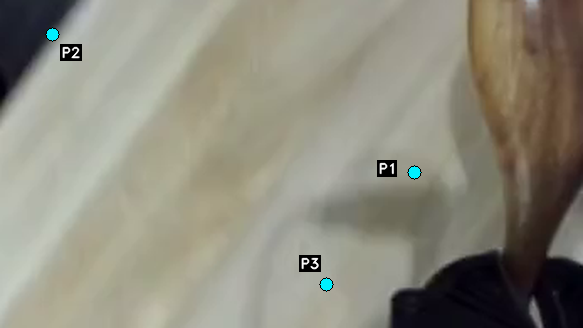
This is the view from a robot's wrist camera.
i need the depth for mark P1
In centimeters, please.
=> approximately 36.9 cm
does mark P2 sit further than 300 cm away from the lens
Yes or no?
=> no
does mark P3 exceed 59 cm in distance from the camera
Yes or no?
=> no
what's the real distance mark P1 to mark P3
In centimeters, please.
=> approximately 8.8 cm
